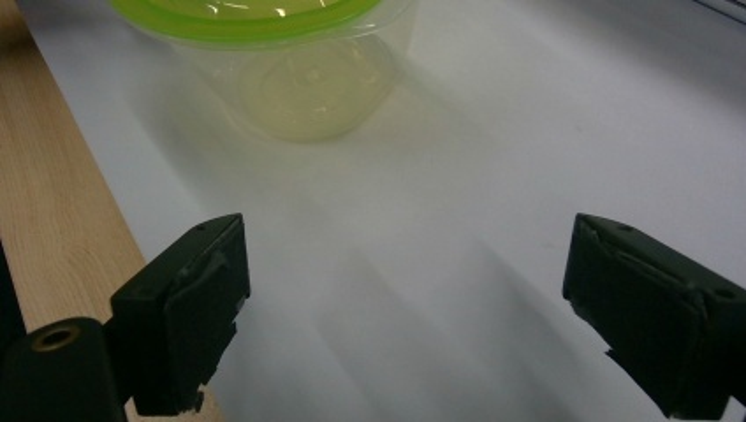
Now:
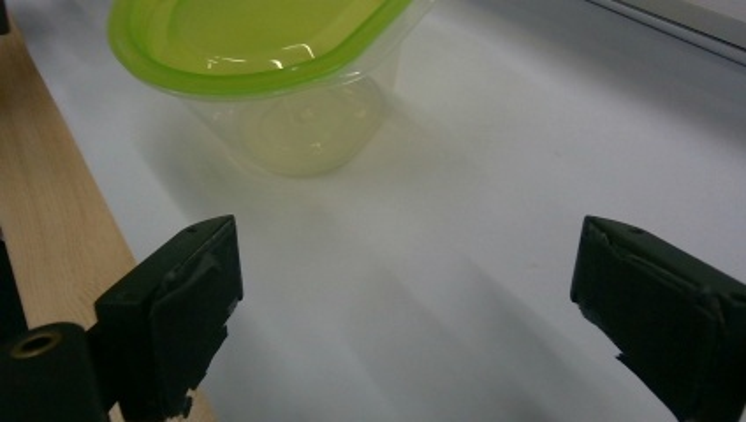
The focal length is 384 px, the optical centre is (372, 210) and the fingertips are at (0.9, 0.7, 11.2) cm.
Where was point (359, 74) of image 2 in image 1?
[375, 27]
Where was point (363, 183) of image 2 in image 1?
[371, 153]
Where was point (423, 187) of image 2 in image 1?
[434, 160]
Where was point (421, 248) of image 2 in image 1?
[431, 226]
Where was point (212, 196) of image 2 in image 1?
[209, 160]
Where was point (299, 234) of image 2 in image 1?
[303, 206]
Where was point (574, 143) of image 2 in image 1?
[592, 118]
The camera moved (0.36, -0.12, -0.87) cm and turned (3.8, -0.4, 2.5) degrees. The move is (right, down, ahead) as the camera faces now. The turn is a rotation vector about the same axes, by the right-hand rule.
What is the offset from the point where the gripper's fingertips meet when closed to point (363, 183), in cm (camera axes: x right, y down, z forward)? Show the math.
Same point in image 1: (371, 153)
Lens distortion: small
Corrected for the turn = (371, 153) rotated by (-3.8, 0.4, -2.5) degrees = (372, 179)
Disparity in x = 372 - 363 = 9 px, too small to triangulate
Depth ≈ 16.1 cm
Right of the camera = (x - centre x) · depth / focal length = (363 - 372) · 16.1 / 384 = -0.4 cm
Down from the camera = (y - centre y) · depth / focal length = (183 - 210) · 16.1 / 384 = -1.1 cm
From the fingertips = (right, down, depth) - fingertips = (-0.4, -1.1, 16.1) - (0.9, 0.7, 11.2) = (-1.3, -1.8, 4.9) cm
Between the fingers? no
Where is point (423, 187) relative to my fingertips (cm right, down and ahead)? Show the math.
Same point in image 1: (434, 160)
Lens distortion: small
Corrected for the turn = (434, 160) rotated by (-3.8, 0.4, -2.5) degrees = (435, 183)
Disparity in x = 435 - 423 = 12 px
Pixels from centre = 435 - 372 = 63 px
Depth = (focal length · move right - pixels from centre · move ahead) / disparity = (384 · 0.36 - 63 · (-0.87)) / 12 = (138.24 - (-54.81)) / 12 = 193.05 / 12 = 16.1 cm
Right of the camera = (x - centre x) · depth / focal length = (423 - 372) · 16.1 / 384 = 2.1 cm
Down from the camera = (y - centre y) · depth / focal length = (187 - 210) · 16.1 / 384 = -1.0 cm
From the fingertips = (right, down, depth) - fingertips = (2.1, -1.0, 16.1) - (0.9, 0.7, 11.2) = (1.2, -1.7, 4.9) cm
Between the fingers? no
